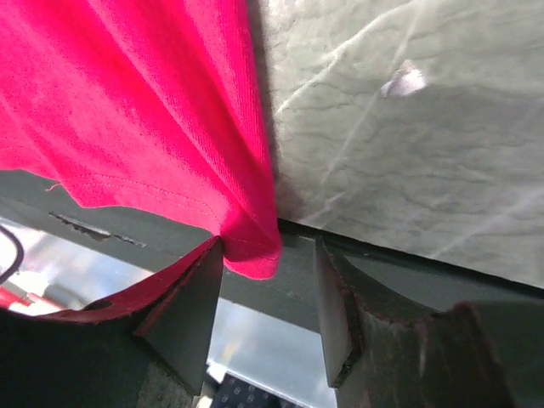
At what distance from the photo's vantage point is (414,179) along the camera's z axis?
102mm

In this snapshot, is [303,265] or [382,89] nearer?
[382,89]

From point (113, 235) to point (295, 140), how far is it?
192mm

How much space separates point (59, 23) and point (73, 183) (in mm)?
95

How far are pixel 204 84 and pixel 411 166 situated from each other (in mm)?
68

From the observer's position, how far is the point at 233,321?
0.986 feet

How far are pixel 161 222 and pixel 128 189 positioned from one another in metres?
0.034

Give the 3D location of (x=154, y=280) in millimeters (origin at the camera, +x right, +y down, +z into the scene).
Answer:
(-35, 22, 95)

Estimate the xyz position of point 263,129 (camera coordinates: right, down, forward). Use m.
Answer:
(-0.005, -0.024, 0.110)

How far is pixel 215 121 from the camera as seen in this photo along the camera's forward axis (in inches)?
4.39

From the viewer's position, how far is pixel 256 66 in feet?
0.307

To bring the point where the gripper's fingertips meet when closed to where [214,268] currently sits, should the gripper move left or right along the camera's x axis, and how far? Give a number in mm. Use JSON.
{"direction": "left", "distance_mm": 20}

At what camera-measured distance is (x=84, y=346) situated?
4.9 cm

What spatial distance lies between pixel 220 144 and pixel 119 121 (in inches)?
1.96

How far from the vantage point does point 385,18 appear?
0.071m

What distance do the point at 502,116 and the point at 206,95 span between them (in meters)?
0.082

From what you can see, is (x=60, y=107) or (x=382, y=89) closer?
(x=382, y=89)

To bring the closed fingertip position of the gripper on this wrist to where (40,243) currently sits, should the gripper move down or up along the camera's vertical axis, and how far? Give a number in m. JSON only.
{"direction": "down", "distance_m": 0.030}

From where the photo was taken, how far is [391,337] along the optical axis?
0.157ft

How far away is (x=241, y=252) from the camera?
0.157 m

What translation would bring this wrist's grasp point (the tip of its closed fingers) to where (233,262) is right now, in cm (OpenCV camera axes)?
(-1.7, 1.1, 1.7)

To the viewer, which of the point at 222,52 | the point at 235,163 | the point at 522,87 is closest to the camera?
the point at 522,87

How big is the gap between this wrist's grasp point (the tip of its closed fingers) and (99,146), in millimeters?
90

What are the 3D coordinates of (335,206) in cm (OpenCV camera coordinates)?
(2.1, 0.2, 12.7)

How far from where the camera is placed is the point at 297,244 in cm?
15.7

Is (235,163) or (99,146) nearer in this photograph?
(235,163)

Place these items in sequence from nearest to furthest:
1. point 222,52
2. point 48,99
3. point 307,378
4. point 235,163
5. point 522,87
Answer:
point 522,87 < point 222,52 < point 235,163 < point 48,99 < point 307,378
